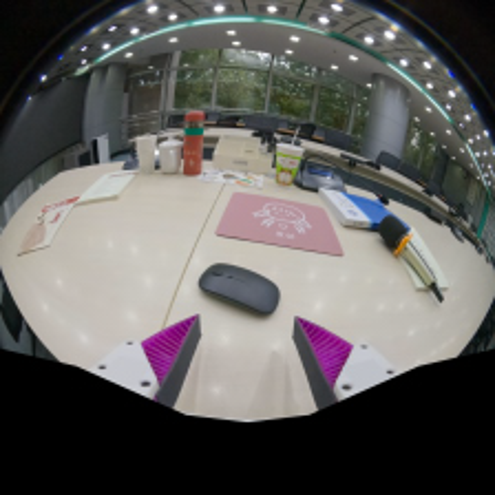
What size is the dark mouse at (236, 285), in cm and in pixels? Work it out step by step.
Physical size ≈ 10.8 cm
Edge pixels: (201, 274), (277, 299)
Apparent size = √((277 − 201)² + (299 − 274)²) = 80 px
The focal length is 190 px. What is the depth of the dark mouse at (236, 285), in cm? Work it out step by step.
Depth = focal length × physical size / apparent size = 190 × 10.8 / 80 = 25.6 cm
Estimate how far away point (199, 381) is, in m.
0.163
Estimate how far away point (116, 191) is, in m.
0.458
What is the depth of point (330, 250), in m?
0.365
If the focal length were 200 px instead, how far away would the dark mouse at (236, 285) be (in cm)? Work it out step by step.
Depth = focal length × physical size / apparent size = 200 × 10.8 / 80 = 27.0 cm
